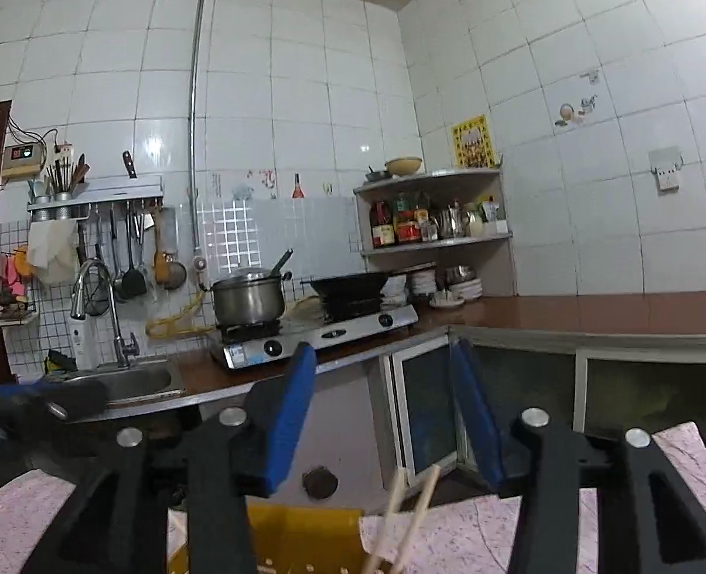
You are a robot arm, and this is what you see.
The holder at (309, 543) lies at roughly 18 cm from the camera.
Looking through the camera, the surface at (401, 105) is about 196 cm away.
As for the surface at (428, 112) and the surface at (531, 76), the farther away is the surface at (428, 112).
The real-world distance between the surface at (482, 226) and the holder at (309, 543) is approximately 163 cm.
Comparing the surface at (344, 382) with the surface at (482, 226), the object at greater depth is the surface at (482, 226).
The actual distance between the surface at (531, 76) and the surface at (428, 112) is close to 72 cm.
